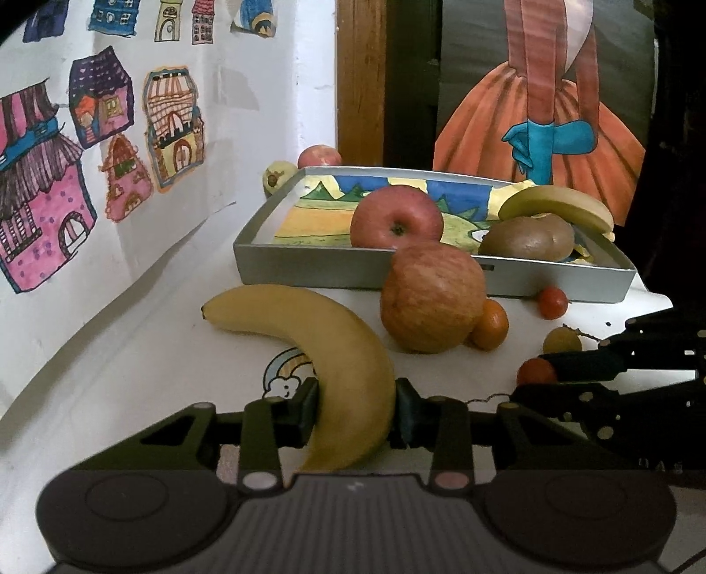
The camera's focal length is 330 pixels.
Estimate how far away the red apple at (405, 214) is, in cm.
24.2
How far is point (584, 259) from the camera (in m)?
0.285
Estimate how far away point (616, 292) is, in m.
0.227
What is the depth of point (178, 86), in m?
0.197
